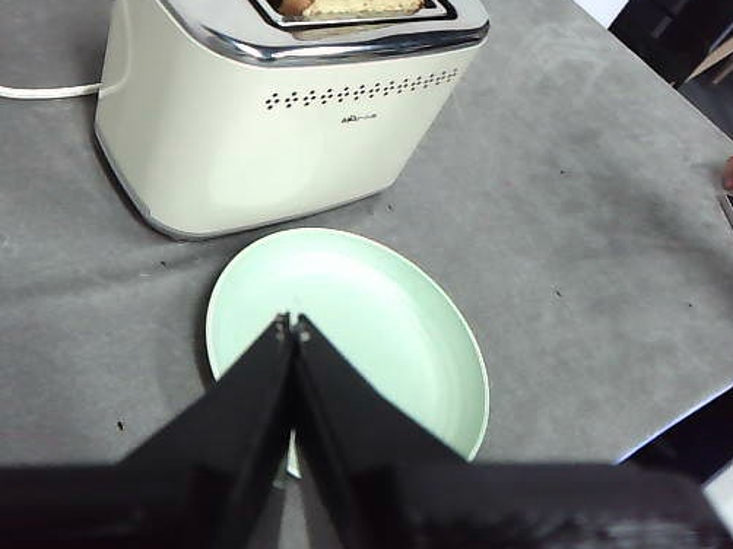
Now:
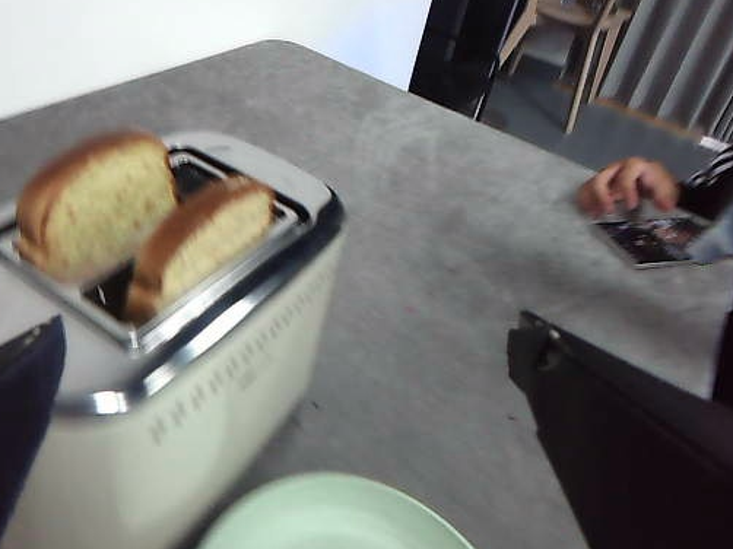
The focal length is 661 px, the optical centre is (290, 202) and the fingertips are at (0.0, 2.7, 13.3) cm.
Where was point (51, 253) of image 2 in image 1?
out of view
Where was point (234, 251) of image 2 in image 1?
[381, 8]
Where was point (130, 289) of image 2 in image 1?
out of view
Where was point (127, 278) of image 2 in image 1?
out of view
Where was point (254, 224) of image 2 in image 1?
out of view
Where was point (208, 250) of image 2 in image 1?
out of view
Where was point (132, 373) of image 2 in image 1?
[269, 43]
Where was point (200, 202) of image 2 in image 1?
out of view
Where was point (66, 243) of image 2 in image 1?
out of view
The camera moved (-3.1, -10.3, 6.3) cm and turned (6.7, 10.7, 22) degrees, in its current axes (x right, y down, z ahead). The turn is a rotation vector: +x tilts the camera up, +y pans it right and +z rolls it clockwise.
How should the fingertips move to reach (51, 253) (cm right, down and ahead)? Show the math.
In image 1: out of view, so can't triangulate
Depth by eye: about 36.0 cm
Right of the camera = (x - centre x) * depth / focal length = (51 - 290) * 36.0 / 661 = -13.0 cm
Down from the camera = (y - centre y) * depth / focal length = (253 - 202) * 36.0 / 661 = 2.8 cm
From the fingertips = (right, down, depth) - fingertips = (-13.0, 2.8, 36.0) - (0.0, 2.7, 13.3) = (-13.0, 0.1, 22.7) cm
Between the fingers? no
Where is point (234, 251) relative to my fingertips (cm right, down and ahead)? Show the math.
In image 1: (381, 8)
Lens distortion: small
Without the rotation = (381, 8) rotated by (-6.7, -10.7, -22) degrees = (196, 92)
Shift in y = 92 - 251 = -159 px
Pixels from centre = 92 - 202 = -110 px
Depth = (focal length * move down - pixels from centre * move ahead) / shift = (661 * (-10.3) - (-110) * 6.3) / (-159) = (-6808.3 - (-693)) / (-159) = -6115.3 / (-159) = 38.5 cm
Right of the camera = (x - centre x) * depth / focal length = (234 - 290) * 38.5 / 661 = -3.3 cm
Down from the camera = (y - centre y) * depth / focal length = (251 - 202) * 38.5 / 661 = 2.9 cm
From the fingertips = (right, down, depth) - fingertips = (-3.3, 2.9, 38.5) - (0.0, 2.7, 13.3) = (-3.3, 0.2, 25.2) cm
Between the fingers? no
